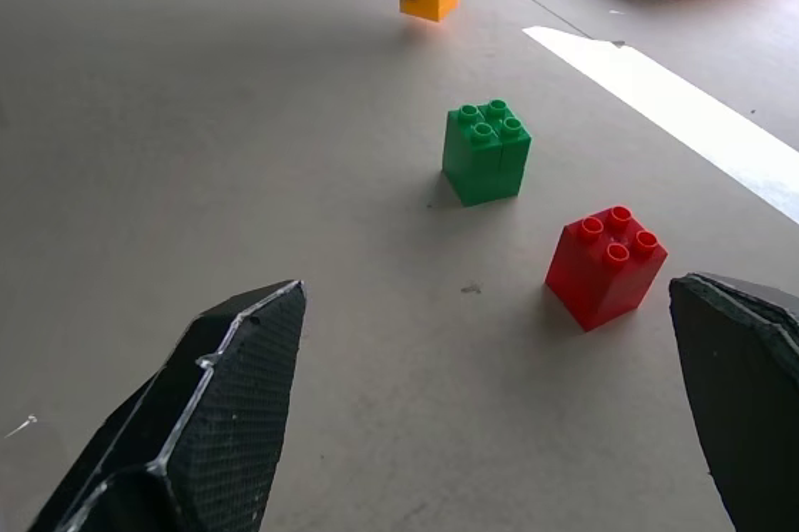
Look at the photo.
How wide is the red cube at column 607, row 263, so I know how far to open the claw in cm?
4.6cm

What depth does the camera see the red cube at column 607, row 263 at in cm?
21.1cm

